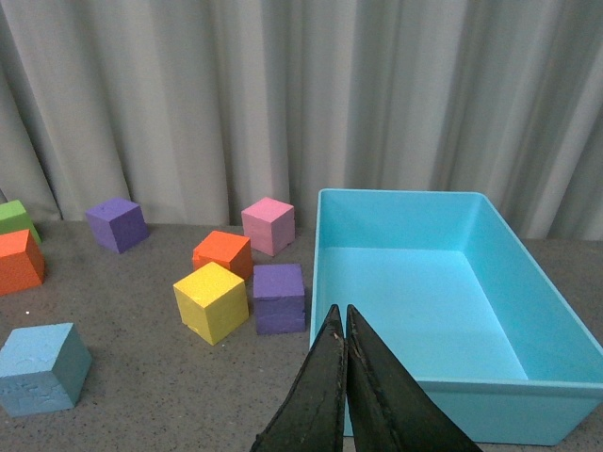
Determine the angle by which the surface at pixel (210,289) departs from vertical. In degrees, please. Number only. 89
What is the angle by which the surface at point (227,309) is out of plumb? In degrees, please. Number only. 1
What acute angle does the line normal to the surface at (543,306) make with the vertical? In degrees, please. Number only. 87
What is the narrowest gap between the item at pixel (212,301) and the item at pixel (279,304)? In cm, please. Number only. 1.0
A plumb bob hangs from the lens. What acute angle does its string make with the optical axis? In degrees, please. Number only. 60
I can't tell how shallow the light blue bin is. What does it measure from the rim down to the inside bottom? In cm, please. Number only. 9.8
